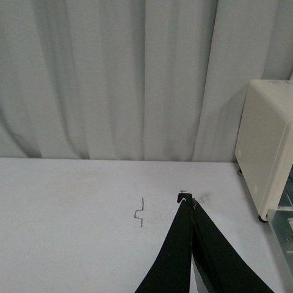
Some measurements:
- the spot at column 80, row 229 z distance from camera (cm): 42.2
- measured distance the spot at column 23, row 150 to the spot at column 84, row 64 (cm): 28.7
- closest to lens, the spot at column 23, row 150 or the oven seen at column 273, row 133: oven seen at column 273, row 133
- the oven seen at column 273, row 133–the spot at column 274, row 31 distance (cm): 20.7
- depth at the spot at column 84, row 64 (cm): 46.4
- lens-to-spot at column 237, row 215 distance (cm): 43.0
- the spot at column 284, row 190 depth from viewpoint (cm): 40.7
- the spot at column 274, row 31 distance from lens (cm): 42.0
